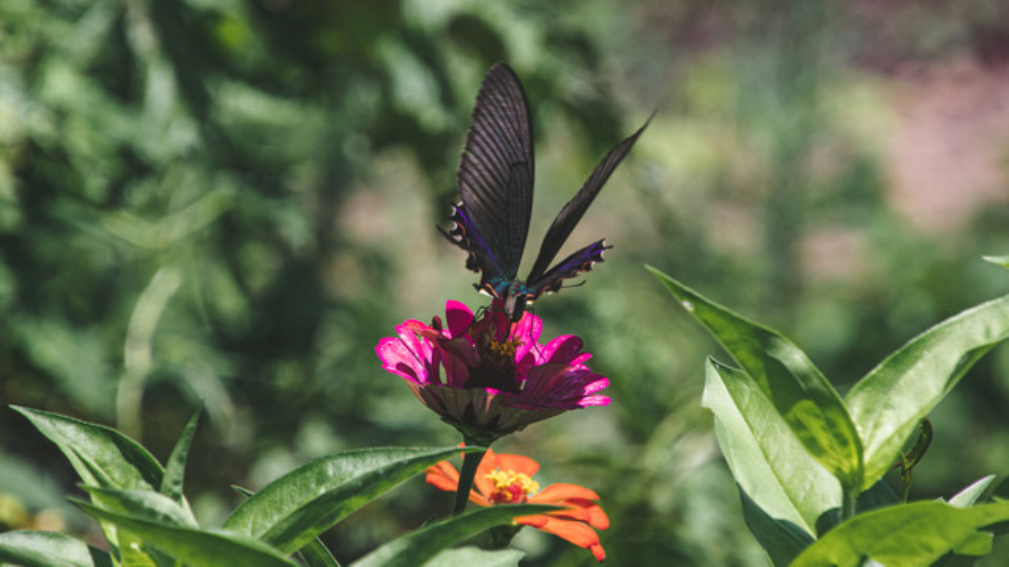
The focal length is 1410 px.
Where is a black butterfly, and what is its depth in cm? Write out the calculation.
Pixel: (514, 199)
Endpoints: (498, 63), (521, 315)
Size in pixels = sqrt((521 - 498)^2 + (315 - 63)^2) = 253 px
Real size ≈ 7.3 cm
Distance = focal length * real size / size in pixels = 1410 * 7.3 / 253 = 40.7 cm
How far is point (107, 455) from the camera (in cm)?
29.4
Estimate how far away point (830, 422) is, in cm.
29.8
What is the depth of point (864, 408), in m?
0.31
